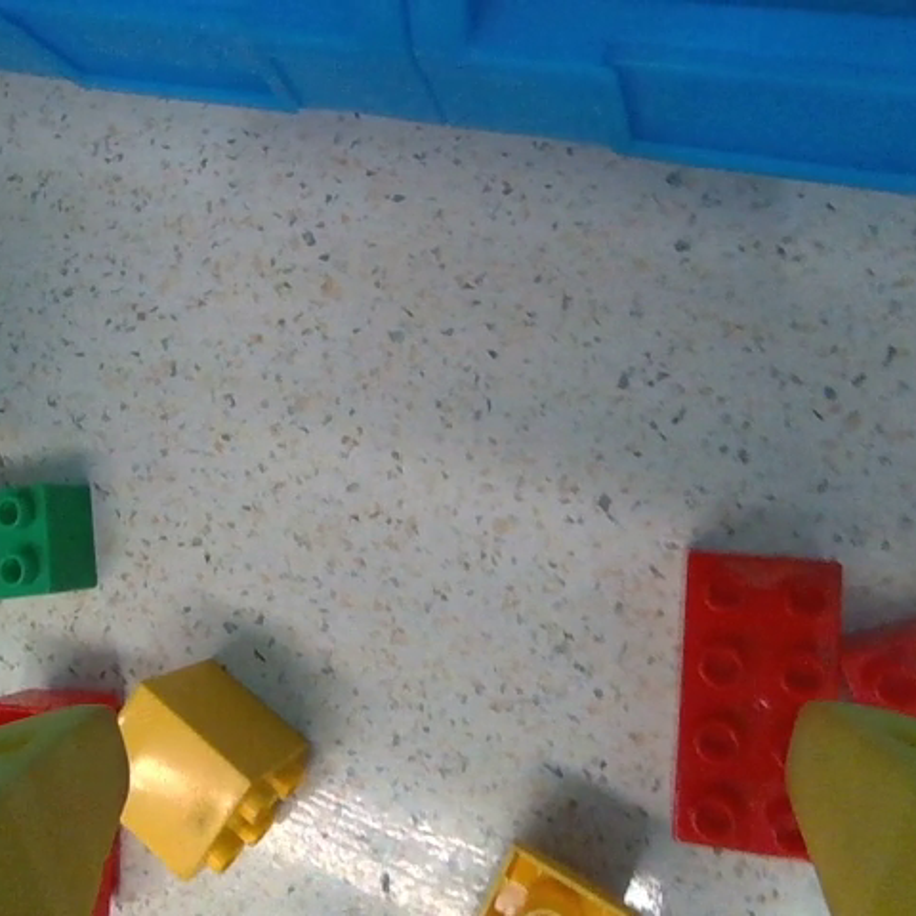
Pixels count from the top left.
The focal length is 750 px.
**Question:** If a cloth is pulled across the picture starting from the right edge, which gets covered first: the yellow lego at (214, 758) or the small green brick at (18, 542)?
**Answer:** The yellow lego.

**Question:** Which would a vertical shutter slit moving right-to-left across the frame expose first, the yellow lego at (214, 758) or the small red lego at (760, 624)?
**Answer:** The small red lego.

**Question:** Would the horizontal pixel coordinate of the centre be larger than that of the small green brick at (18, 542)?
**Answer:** Yes.

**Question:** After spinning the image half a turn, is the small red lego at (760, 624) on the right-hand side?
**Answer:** No.

